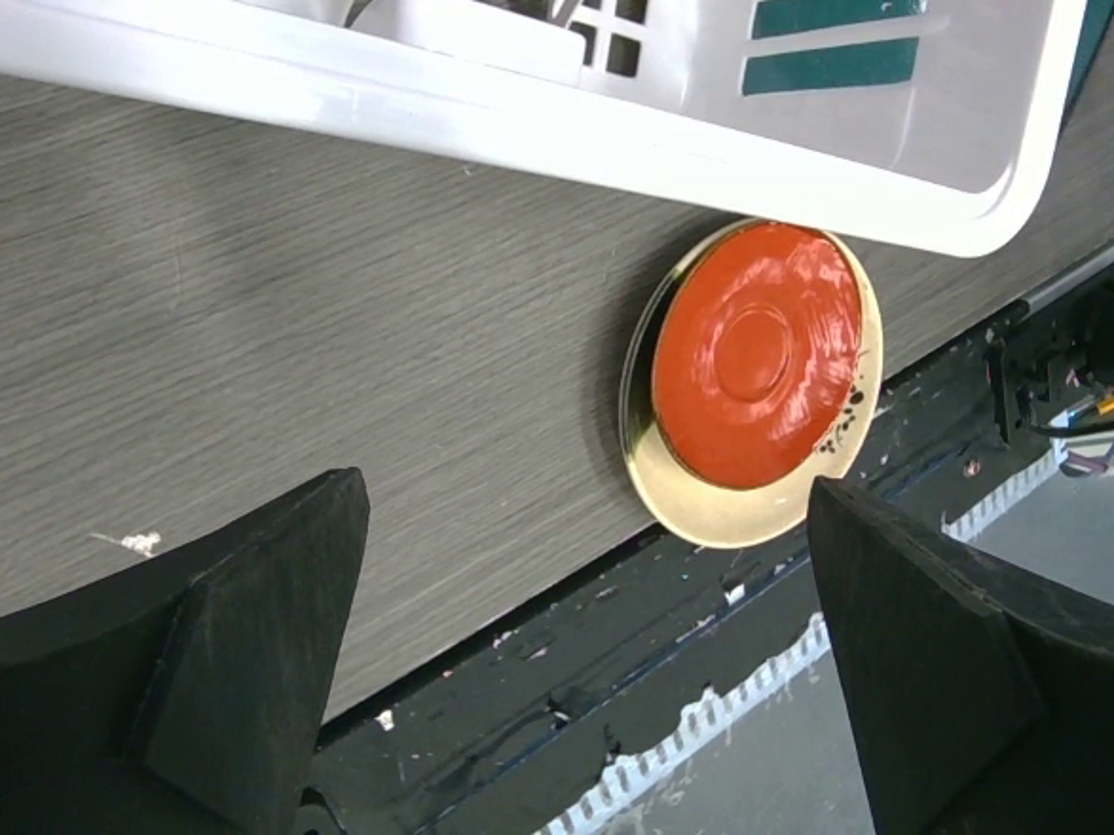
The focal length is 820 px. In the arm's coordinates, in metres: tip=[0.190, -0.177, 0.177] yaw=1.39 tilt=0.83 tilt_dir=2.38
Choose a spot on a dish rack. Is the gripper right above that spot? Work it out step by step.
Dish rack: pixel (801, 74)
Where the gripper would land: (349, 352)
Offset right in the picture: about 0.142 m
Offset up in the picture: about 0.094 m
Picture right, in the arm's axes = (cos(yaw), sin(yaw)) = (cos(1.39), sin(1.39)) = (0.180, 0.984)
Picture up, in the arm's axes = (-sin(yaw), cos(yaw)) = (-0.984, 0.180)
Move = offset right * picture right + offset up * picture up = 0.142 * (0.180, 0.984) + 0.094 * (-0.984, 0.180) = (-0.067, 0.157) m
Goal = tip + move = (0.190, -0.177) + (-0.067, 0.157) = (0.123, -0.020) m
Length of the move = sqrt((-0.067)^2 + 0.157^2) = 0.171 m
Lined up (within 0.02 m)? 0.171 >= 0.02, so no
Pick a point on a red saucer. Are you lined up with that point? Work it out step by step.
Red saucer: pixel (756, 355)
Where the gripper would land: (349, 352)
Offset right in the picture: about 0.174 m
Offset up in the picture: about -0.015 m
Picture right, in the arm's axes = (cos(yaw), sin(yaw)) = (cos(1.39), sin(1.39)) = (0.180, 0.984)
Picture up, in the arm's axes = (-sin(yaw), cos(yaw)) = (-0.984, 0.180)
Move = offset right * picture right + offset up * picture up = 0.174 * (0.180, 0.984) + (-0.015) * (-0.984, 0.180) = (0.046, 0.169) m
Goal = tip + move = (0.190, -0.177) + (0.046, 0.169) = (0.236, -0.008) m
Length of the move = sqrt(0.046^2 + 0.169^2) = 0.175 m
Lined up (within 0.02 m)? 0.175 >= 0.02, so no
